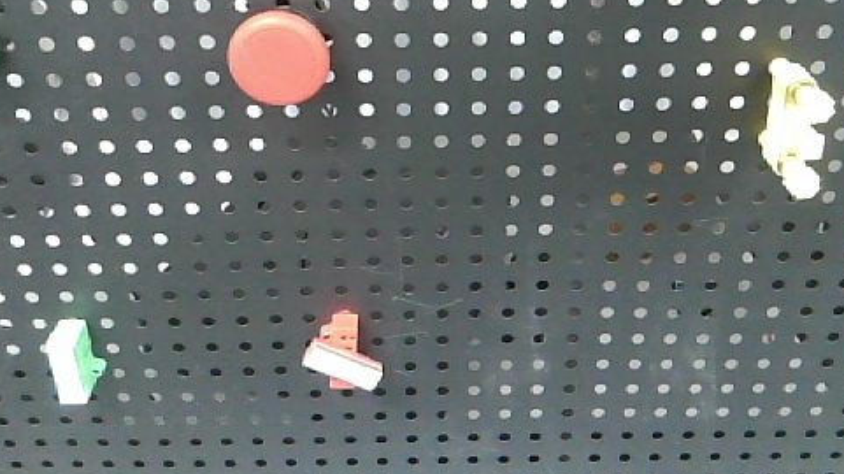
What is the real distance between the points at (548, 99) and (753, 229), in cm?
11.9
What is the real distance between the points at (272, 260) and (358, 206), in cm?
4.9
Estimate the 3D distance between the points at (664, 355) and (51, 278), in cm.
29.6
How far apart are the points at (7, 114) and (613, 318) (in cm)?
28.7
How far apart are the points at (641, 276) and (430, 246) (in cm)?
10.0
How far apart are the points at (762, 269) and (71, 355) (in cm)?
32.5
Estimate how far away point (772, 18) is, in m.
0.357
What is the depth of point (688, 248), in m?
0.400
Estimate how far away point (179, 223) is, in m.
0.387
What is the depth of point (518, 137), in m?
0.373
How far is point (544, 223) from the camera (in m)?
0.392
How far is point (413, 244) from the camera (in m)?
0.397
